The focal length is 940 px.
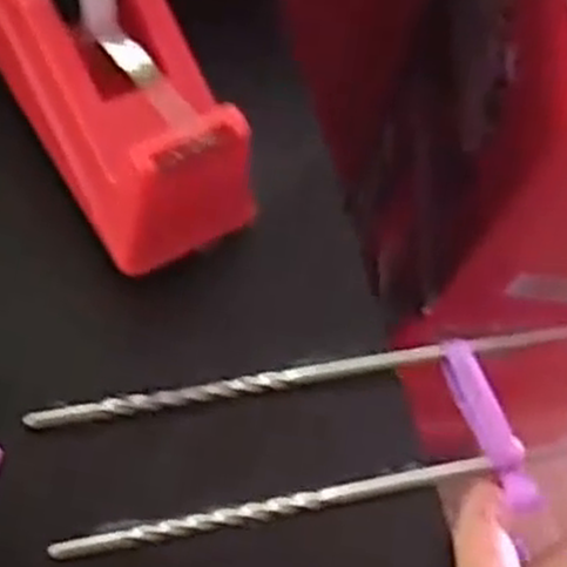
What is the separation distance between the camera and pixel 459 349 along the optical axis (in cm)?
38.1

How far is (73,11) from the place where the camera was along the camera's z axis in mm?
349

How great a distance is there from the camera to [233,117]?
33.8 cm

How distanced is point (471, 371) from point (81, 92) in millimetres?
184

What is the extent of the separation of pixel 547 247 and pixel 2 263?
314 mm

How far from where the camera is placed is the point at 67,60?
353 millimetres

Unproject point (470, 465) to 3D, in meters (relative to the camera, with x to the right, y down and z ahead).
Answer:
(0.068, 0.068, 0.355)

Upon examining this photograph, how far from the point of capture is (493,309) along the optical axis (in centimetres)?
58.2

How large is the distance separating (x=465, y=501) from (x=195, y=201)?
0.15m

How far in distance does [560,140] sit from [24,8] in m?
0.24

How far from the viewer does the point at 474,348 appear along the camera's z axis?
379 mm

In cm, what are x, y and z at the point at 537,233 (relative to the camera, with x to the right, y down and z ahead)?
(12.8, -2.4, 50.5)

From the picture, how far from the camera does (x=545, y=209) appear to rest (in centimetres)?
48.4

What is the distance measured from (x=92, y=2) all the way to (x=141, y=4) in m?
0.02

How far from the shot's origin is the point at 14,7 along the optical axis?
1.173ft

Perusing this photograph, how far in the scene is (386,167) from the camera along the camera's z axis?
65.0cm

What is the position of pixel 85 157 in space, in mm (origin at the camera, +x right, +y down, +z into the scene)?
(-76, -48, 356)
